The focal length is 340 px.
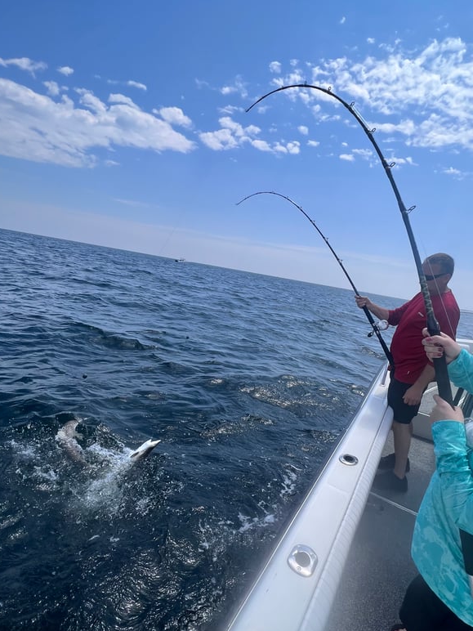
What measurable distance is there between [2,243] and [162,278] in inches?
1012

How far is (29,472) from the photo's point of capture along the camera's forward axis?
372cm

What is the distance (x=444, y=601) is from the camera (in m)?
1.19

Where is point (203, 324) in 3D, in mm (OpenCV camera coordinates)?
(-1268, 421, 13094)

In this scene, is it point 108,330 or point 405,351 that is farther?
point 108,330

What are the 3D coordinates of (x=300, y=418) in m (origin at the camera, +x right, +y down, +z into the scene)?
(1.16, 1.88, 6.01)

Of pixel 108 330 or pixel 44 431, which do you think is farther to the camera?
pixel 108 330

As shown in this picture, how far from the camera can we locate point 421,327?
3.12 metres

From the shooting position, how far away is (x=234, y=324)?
46.3 feet

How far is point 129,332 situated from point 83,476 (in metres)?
6.84

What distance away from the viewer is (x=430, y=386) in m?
5.36

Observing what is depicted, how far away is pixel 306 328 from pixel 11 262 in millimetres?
20027

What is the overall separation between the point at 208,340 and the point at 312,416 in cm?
523

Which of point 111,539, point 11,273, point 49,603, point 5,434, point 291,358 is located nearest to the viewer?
point 49,603

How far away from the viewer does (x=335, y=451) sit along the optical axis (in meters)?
2.77

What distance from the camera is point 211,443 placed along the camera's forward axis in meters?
4.79

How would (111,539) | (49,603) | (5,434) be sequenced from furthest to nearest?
1. (5,434)
2. (111,539)
3. (49,603)

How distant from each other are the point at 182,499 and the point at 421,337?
298 centimetres

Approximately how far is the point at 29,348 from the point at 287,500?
22.7ft

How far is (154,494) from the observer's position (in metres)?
3.63

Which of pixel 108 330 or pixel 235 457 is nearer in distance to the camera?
pixel 235 457

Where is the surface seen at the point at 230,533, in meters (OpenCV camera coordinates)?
(-0.06, 2.18, 3.23)

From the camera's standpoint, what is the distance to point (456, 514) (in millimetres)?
1120
